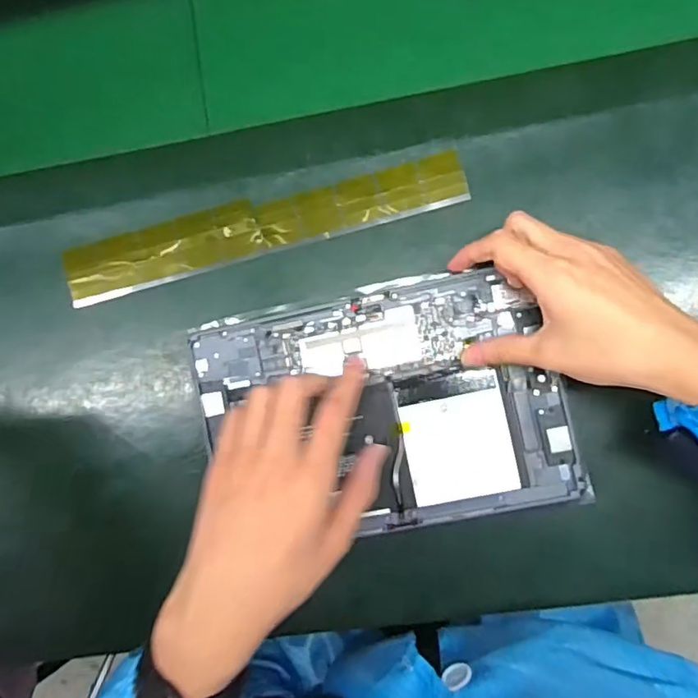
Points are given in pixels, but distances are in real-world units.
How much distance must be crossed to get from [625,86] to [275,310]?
0.975 ft

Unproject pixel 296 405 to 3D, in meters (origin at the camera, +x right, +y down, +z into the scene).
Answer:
(-0.030, 0.032, 0.322)

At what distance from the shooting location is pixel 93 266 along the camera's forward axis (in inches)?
17.92

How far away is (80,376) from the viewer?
17.94 inches

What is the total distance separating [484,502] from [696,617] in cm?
91.0

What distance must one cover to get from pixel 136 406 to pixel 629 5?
48.0 centimetres

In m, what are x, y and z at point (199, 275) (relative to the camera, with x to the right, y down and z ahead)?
(-0.116, -0.057, 0.445)

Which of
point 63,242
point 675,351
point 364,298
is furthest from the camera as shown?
point 63,242

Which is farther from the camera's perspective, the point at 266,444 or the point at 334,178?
the point at 334,178

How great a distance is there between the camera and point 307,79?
0.453m

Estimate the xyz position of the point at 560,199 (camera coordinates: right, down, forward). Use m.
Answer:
(0.156, -0.110, 0.421)

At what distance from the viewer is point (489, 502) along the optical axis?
397 mm

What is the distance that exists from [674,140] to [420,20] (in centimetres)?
21.1

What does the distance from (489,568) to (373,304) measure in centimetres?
23.5

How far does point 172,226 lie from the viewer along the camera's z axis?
446mm

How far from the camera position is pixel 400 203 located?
427 mm

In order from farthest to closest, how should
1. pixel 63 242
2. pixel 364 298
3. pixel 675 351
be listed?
1. pixel 63 242
2. pixel 364 298
3. pixel 675 351

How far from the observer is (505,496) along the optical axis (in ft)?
1.301

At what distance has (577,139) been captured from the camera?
0.413 m

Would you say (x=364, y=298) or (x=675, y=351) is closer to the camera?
(x=675, y=351)

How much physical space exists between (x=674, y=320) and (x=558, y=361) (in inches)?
2.60

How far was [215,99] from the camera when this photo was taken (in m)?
0.459

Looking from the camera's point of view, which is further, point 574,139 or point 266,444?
point 574,139
